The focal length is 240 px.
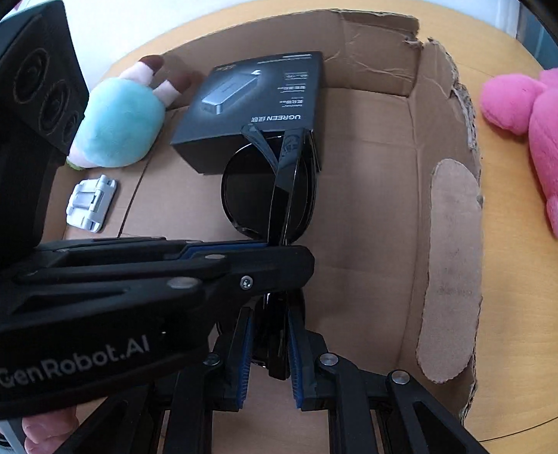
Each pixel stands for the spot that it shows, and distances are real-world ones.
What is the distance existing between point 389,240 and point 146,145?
22.5 cm

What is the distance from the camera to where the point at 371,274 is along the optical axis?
12.9cm

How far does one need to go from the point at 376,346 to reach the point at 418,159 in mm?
125

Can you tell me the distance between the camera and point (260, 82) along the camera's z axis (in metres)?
0.143

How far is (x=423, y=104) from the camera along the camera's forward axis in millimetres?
132

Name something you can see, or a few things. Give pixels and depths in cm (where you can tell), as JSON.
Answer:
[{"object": "wooden table", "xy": [520, 292]}, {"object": "small white folding stand", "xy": [90, 204], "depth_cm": 19.4}, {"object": "teal plush toy", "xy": [119, 123], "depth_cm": 16.0}]

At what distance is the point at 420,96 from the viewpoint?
0.139 meters

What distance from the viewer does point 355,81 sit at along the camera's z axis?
17.3cm

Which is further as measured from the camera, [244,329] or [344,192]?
[344,192]

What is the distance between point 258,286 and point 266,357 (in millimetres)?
56

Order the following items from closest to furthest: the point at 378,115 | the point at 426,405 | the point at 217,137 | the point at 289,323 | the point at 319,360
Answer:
the point at 426,405, the point at 319,360, the point at 289,323, the point at 217,137, the point at 378,115

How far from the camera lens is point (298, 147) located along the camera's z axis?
0.110 meters

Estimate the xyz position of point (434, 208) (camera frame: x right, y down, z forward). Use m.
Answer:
(0.053, -0.008, 0.069)

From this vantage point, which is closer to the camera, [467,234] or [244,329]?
[467,234]

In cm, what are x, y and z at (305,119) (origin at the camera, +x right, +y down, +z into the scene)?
(1.5, -5.9, 12.0)

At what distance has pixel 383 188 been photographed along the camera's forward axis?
144mm

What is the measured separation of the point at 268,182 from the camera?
0.478 ft

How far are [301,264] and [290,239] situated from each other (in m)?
0.019
